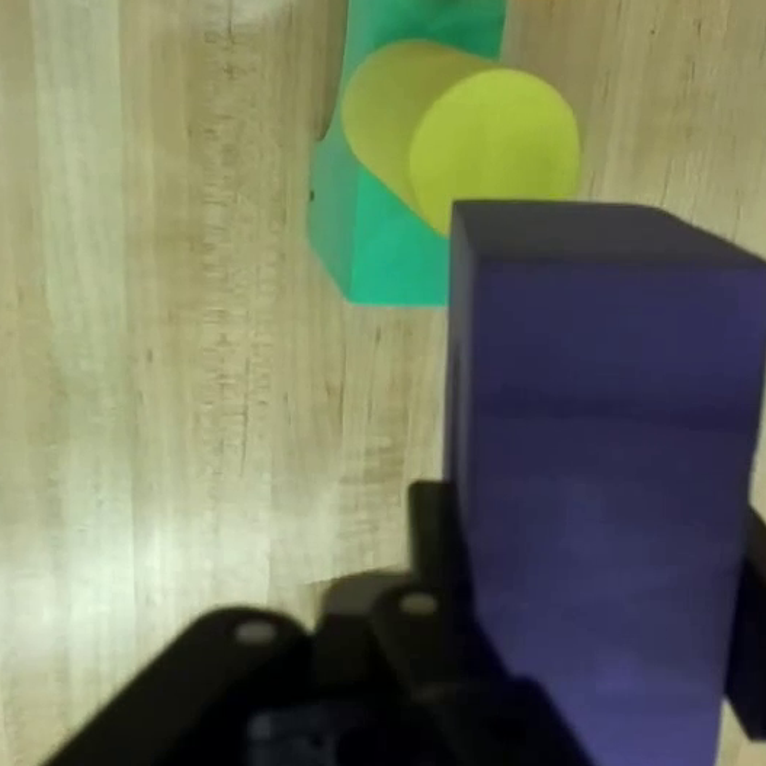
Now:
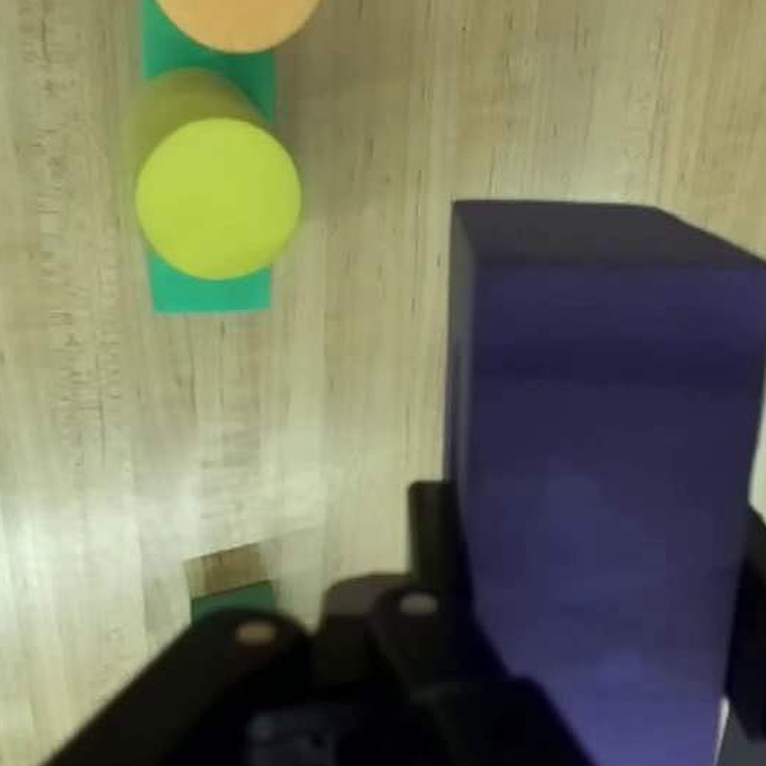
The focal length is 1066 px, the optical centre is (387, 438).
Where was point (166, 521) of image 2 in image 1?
[299, 539]
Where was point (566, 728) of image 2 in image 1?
on the gripper
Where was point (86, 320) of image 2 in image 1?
[240, 319]
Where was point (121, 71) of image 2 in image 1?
[303, 58]
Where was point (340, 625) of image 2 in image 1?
on the gripper
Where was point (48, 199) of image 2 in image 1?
[216, 189]
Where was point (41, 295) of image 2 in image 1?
[197, 291]
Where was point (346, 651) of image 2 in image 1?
on the gripper
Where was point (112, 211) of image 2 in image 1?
[279, 205]
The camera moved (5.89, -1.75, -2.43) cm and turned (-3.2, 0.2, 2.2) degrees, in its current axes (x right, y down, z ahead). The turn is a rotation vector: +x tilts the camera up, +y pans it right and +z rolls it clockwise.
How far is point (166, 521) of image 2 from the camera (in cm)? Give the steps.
Same point in image 1: (299, 539)
Lens distortion: small
Without the rotation = (299, 539) rotated by (3.2, -0.2, -2.2) degrees = (298, 483)
Disparity in x = 298 - 166 = 132 px
Pixels from centre = 298 - 387 = -89 px
Depth = (focal length * move right - pixels from centre * move ahead) / disparity = (1066 * 5.89 - (-89) * (-2.43)) / 132 = (6278.74 - 216.27) / 132 = 6062.47 / 132 = 45.9 cm
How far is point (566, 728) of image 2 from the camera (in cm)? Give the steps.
Same point in image 1: it moves with the camera, so can't triangulate
Depth ≈ 9.5 cm
